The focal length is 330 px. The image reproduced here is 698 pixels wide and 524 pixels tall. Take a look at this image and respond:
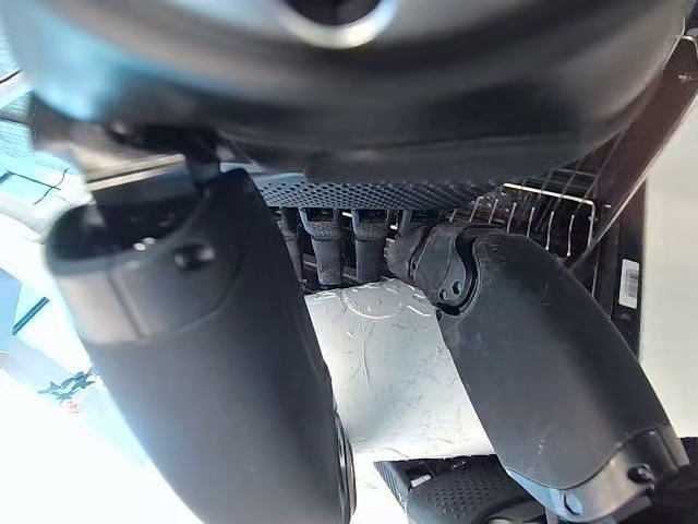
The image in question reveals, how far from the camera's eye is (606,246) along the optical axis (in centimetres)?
33.5

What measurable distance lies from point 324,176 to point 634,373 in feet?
0.304

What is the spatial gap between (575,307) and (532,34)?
72mm

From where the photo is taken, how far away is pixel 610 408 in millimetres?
77

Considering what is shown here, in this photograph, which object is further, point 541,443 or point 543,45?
point 541,443

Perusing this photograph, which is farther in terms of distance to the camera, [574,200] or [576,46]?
[574,200]

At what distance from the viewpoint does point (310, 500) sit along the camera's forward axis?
7.7 centimetres

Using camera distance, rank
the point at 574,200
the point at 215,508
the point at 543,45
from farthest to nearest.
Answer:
the point at 574,200, the point at 215,508, the point at 543,45

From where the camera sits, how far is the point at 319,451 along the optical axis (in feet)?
0.243

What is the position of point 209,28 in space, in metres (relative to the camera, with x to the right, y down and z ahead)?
(-0.015, -0.027, 0.037)

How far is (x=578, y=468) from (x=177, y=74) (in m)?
0.110

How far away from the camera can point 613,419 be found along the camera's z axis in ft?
0.248

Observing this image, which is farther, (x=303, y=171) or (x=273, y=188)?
(x=273, y=188)

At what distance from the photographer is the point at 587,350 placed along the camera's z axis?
8.2cm

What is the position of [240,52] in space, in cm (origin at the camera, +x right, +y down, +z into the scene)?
(-1.3, -2.6, 3.9)

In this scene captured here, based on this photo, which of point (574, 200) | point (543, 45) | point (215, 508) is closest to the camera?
point (543, 45)

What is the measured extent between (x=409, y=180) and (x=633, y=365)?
3.26 inches

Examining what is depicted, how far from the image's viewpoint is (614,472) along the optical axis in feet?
0.243

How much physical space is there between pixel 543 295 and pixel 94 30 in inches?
3.98

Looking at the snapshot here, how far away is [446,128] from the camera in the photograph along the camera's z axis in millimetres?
47

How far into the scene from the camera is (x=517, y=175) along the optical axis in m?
0.056

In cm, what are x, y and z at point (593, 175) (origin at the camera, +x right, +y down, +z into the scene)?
(26.1, -10.4, 34.9)
